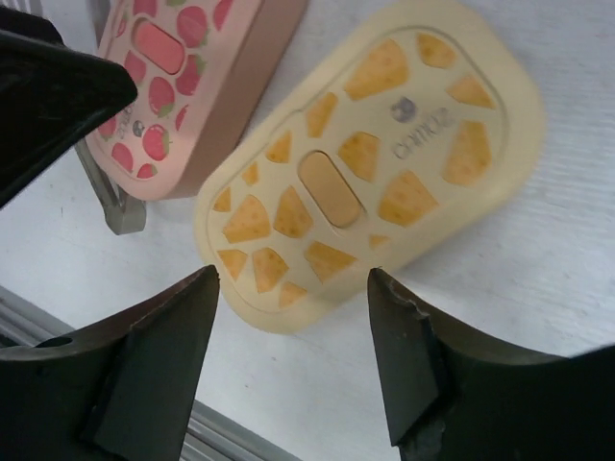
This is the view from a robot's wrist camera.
- Tell me the distance from the viewpoint to pixel (276, 148). Measure in centimetres.
- 19.7 cm
- Which is further off, pixel (276, 434) or pixel (202, 327)?
- pixel (276, 434)
- Of pixel (451, 268) and pixel (131, 286), which is a longer way from the camera?
- pixel (131, 286)
- Tell me if pixel (253, 84) is nearer to the camera than 10 cm. (yes/no)
- no
